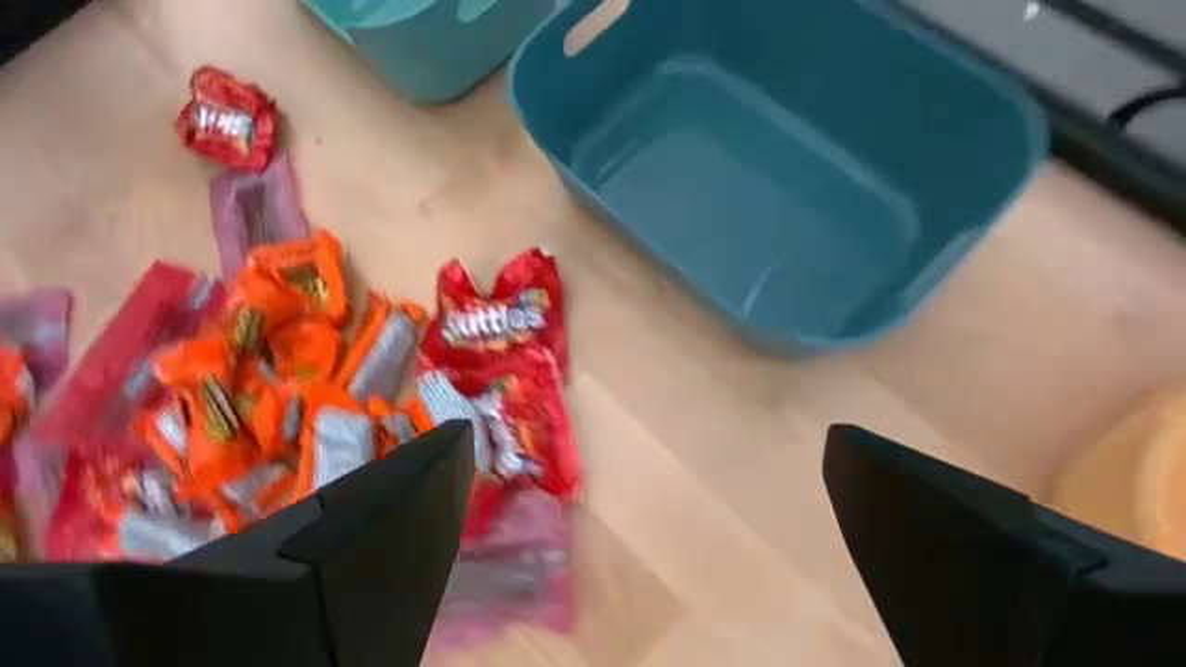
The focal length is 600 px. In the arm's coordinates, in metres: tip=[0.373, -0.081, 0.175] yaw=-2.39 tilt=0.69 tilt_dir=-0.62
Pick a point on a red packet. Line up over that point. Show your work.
Red packet: pixel (256, 212)
Where the gripper would land: (682, 497)
Gap right in the image ≈ -0.243 m
Gap up in the image ≈ 0.164 m
Image right, in the arm's axes = (cos(yaw), sin(yaw)) = (cos(-2.39), sin(-2.39)) = (-0.731, -0.683)
Image up, in the arm's axes = (-sin(yaw), cos(yaw)) = (0.683, -0.731)
Move = gap right · image right + gap up · image up = -0.243 · (-0.731, -0.683) + 0.164 · (0.683, -0.731) = (0.290, 0.046) m
Goal = tip + move = (0.373, -0.081) + (0.290, 0.046) = (0.663, -0.035) m
Length of the move = √(0.290² + 0.046²) = 0.294 m
Lined up before the move (within 0.02 m)? 0.294 ≥ 0.02, so no
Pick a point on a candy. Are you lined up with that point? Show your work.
Candy: pixel (228, 121)
Where the gripper would land: (682, 497)
Gap right in the image ≈ -0.261 m
Gap up in the image ≈ 0.220 m
Image right, in the arm's axes = (cos(yaw), sin(yaw)) = (cos(-2.39), sin(-2.39)) = (-0.731, -0.683)
Image up, in the arm's axes = (-sin(yaw), cos(yaw)) = (0.683, -0.731)
Move = gap right · image right + gap up · image up = -0.261 · (-0.731, -0.683) + 0.220 · (0.683, -0.731) = (0.341, 0.017) m
Goal = tip + move = (0.373, -0.081) + (0.341, 0.017) = (0.714, -0.064) m
Length of the move = √(0.341² + 0.017²) = 0.341 m
Lined up (within 0.02 m)? 0.341 ≥ 0.02, so no
